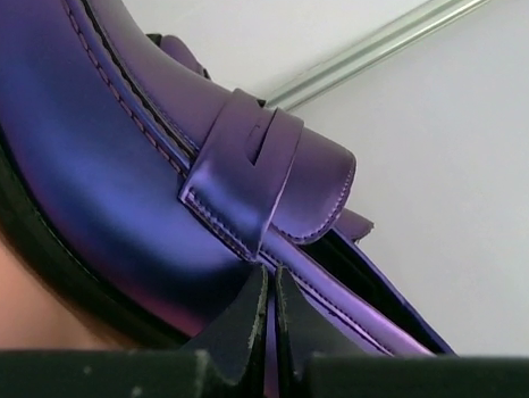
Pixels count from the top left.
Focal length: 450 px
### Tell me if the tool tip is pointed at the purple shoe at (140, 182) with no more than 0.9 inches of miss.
no

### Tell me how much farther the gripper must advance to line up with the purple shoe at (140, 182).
Estimated 0.4 inches.

